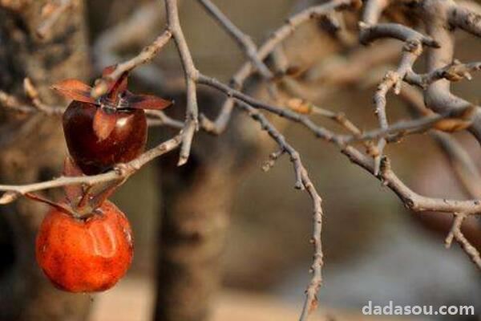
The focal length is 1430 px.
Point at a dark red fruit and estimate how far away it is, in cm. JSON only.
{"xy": [105, 123], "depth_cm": 34.2}
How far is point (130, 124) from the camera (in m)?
0.347
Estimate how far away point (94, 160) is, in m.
0.348
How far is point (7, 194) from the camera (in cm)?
32.2
